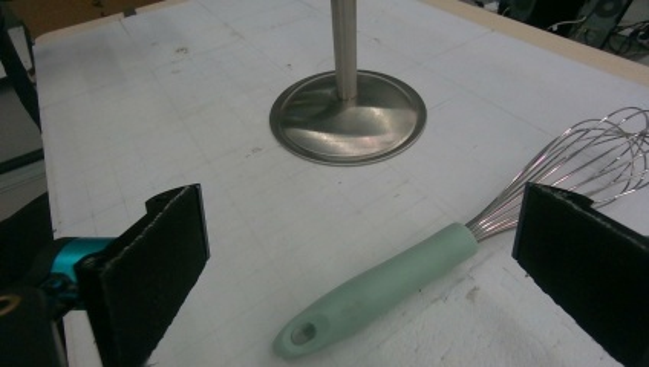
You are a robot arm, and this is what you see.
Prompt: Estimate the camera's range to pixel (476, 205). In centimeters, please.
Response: roughly 23.6 cm

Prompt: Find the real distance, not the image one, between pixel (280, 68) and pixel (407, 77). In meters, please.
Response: roughly 0.143 m

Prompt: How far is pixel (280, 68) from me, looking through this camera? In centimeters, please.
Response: roughly 38.3 cm

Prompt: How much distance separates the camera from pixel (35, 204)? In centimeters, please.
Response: roughly 41.0 cm

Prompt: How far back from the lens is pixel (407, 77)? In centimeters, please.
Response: roughly 35.3 cm

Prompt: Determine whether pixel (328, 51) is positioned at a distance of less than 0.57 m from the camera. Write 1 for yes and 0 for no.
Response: 1

